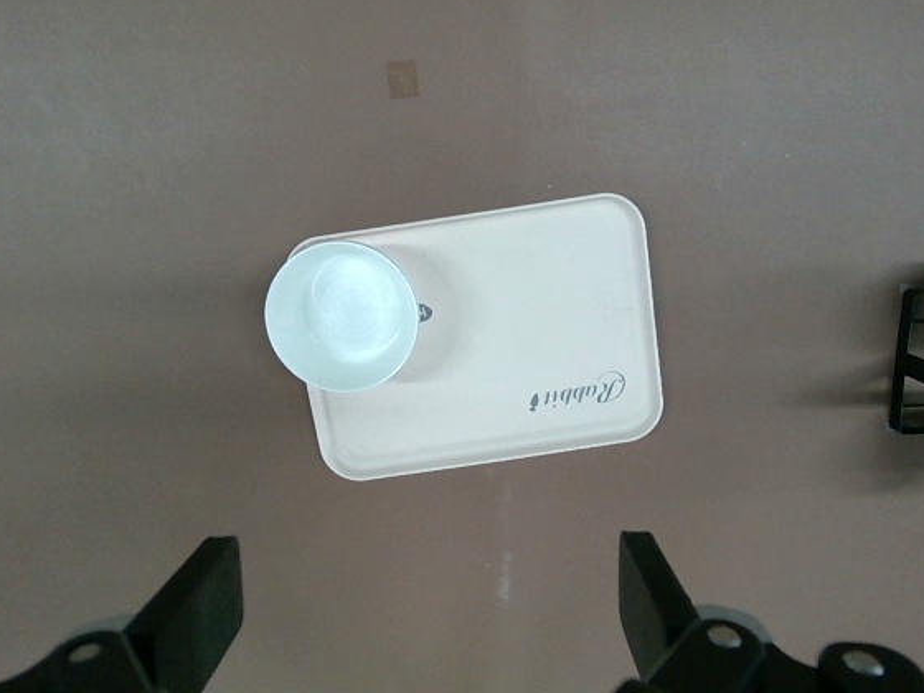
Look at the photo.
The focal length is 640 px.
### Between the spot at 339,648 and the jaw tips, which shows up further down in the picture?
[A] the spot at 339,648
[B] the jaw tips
[A] the spot at 339,648

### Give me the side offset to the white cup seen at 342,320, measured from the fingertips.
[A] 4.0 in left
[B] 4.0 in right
[A] 4.0 in left

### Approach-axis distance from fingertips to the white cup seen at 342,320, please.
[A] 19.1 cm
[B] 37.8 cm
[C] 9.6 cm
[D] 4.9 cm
[B] 37.8 cm

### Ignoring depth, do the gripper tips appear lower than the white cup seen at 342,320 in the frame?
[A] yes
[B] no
[A] yes

